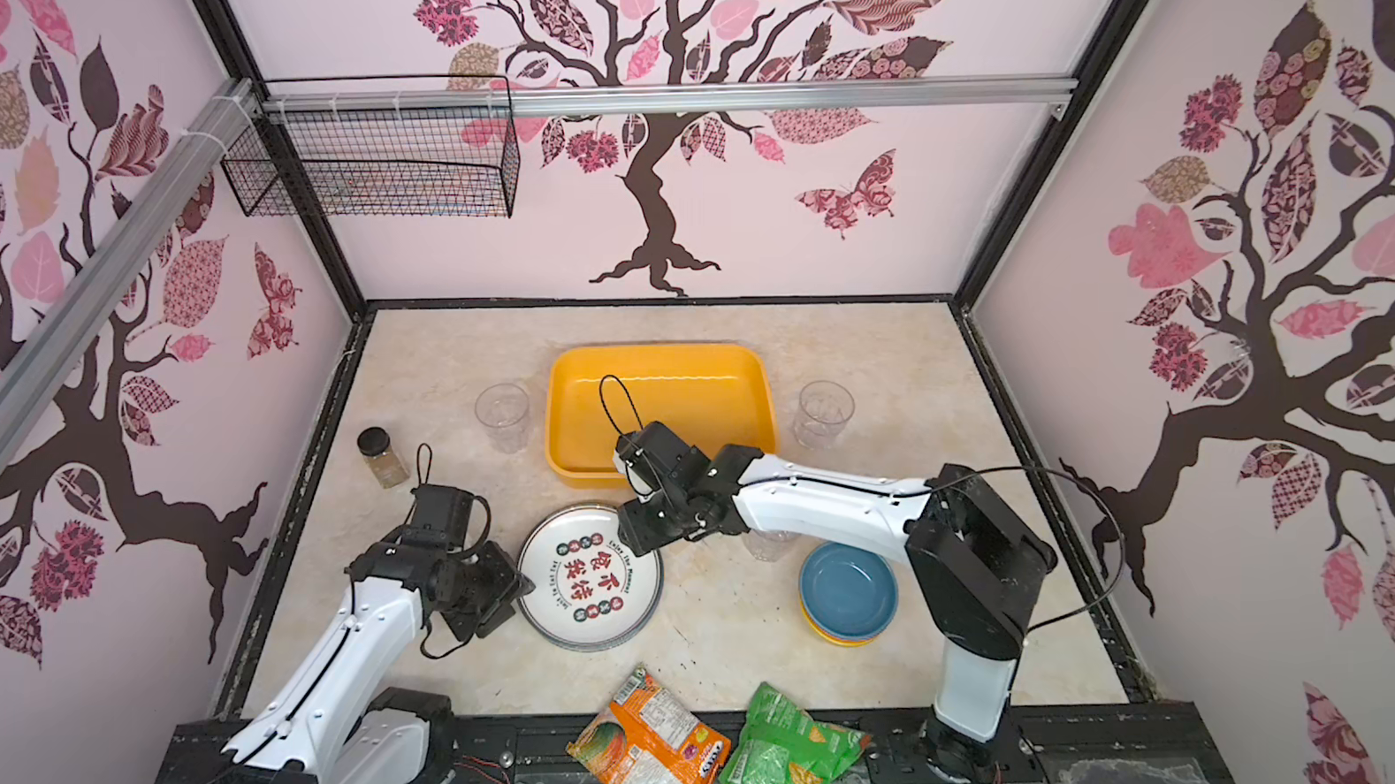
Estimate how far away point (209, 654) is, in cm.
85.6
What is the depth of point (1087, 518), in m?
0.96
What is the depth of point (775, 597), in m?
0.88
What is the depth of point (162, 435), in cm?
76.6
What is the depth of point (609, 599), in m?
0.85
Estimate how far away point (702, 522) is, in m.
0.66
